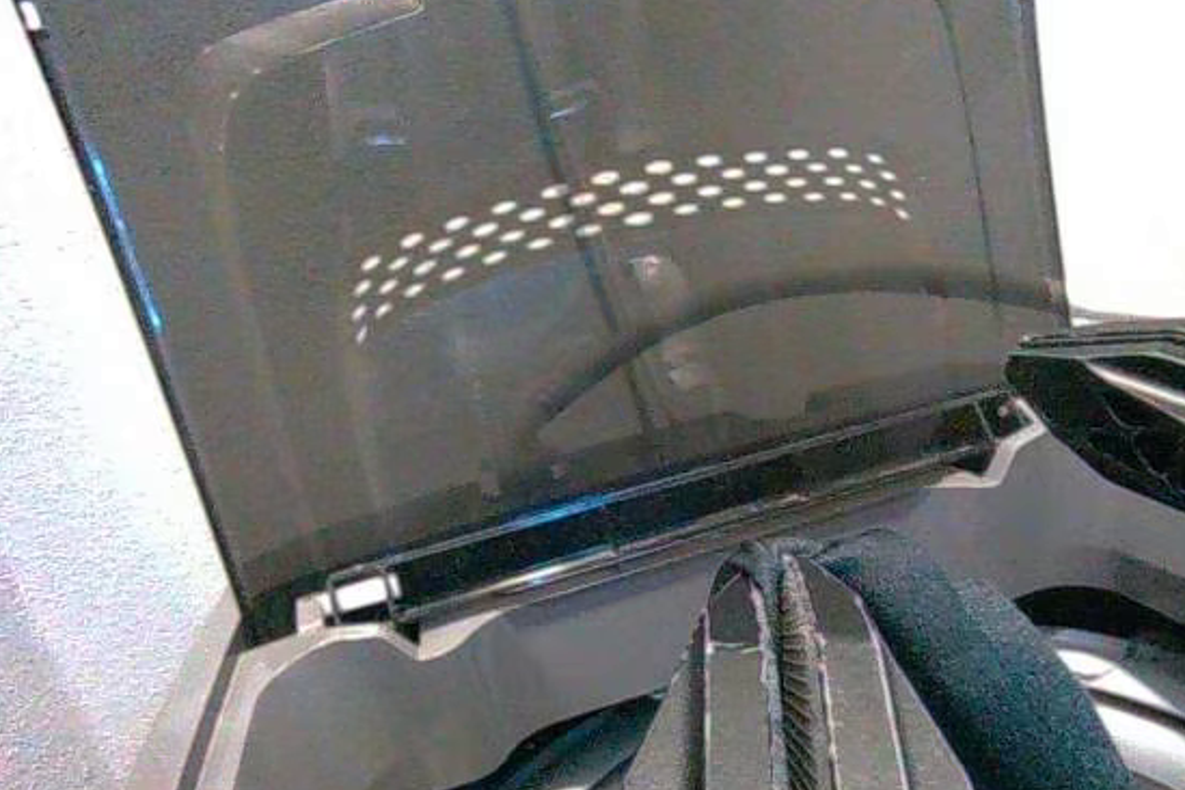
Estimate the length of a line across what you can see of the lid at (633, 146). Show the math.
Actual size ≈ 42.8 cm
Endpoints: (130, 288), (1029, 35)
Size in pixels = sqrt((1029 - 130)^2 + (288 - 35)^2) = 934 px
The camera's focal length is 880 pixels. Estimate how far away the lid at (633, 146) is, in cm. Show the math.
Depth = focal length * actual size / size in pixels = 880 * 42.8 / 934 = 40.3 cm
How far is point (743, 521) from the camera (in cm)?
42.2
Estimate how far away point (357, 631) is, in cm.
36.6
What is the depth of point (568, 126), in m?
0.380
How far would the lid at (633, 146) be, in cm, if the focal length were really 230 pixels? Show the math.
Depth = focal length * actual size / size in pixels = 230 * 42.8 / 934 = 10.5 cm
